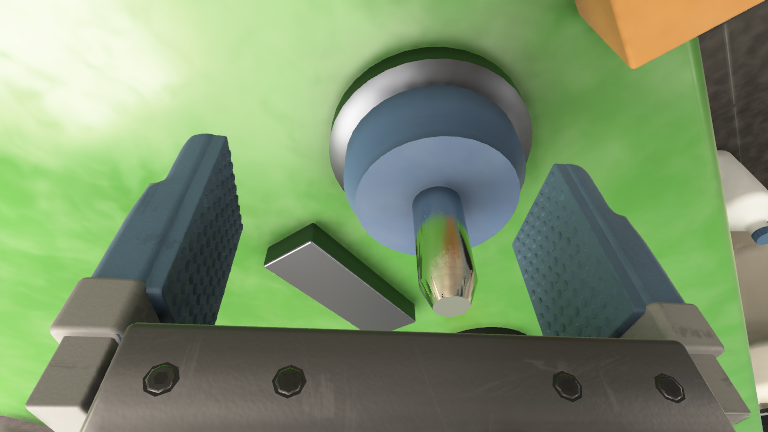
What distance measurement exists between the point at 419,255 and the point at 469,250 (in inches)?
0.88

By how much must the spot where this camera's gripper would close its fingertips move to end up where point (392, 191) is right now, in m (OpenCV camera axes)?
(0.003, -0.006, 0.077)

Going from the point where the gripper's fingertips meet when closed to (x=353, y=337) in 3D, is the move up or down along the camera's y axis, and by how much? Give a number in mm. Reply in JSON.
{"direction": "down", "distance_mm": 26}

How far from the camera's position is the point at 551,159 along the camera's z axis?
0.870 feet

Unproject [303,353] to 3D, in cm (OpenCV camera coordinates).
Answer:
(-1.2, 2.1, 6.3)

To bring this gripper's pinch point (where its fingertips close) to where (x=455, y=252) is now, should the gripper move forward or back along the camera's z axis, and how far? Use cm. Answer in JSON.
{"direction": "forward", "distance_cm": 4.5}

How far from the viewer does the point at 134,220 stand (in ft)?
0.28

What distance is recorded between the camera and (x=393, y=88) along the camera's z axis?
0.21m

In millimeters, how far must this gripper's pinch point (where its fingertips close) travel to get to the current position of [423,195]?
76

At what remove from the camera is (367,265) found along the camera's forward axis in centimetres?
34.3

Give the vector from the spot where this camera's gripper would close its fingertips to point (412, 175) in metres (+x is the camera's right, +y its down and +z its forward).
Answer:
(0.012, -0.014, 0.070)

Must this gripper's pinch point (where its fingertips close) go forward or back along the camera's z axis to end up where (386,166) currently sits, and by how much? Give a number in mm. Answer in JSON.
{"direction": "forward", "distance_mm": 65}

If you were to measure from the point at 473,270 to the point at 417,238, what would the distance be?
0.03 meters

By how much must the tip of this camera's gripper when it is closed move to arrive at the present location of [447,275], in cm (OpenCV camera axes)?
(2.5, 3.1, 3.8)

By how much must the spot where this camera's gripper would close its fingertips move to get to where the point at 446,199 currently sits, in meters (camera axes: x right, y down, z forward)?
(0.029, -0.002, 0.068)

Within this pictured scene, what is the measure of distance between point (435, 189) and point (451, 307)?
2.41 inches

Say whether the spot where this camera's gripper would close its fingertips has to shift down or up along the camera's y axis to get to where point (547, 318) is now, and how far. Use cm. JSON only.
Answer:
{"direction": "down", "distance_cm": 3.6}

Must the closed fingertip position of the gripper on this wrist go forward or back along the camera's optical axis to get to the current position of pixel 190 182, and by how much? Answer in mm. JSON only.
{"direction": "back", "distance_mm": 35}

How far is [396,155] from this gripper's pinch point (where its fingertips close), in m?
0.07

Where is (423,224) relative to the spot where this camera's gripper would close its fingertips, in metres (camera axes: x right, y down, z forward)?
(0.017, 0.010, 0.062)
